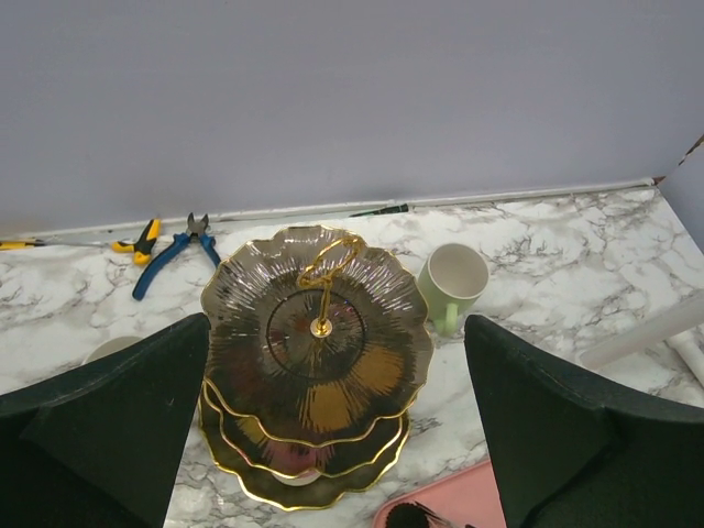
Q1. depth from camera for the surface at x=105, y=200
(in cm) Number only.
A1. 58.4

Q2. Estimate the camera's range to the surface at x=73, y=223. (in cm) Number only.
A2. 60.6

Q3. whether the surface at x=418, y=408 is farther from the viewer than the surface at x=578, y=239
A3. No

Q4. In terms of distance to the camera, which is greater: the surface at x=548, y=461 or the surface at x=646, y=263?
A4. surface at x=646, y=263

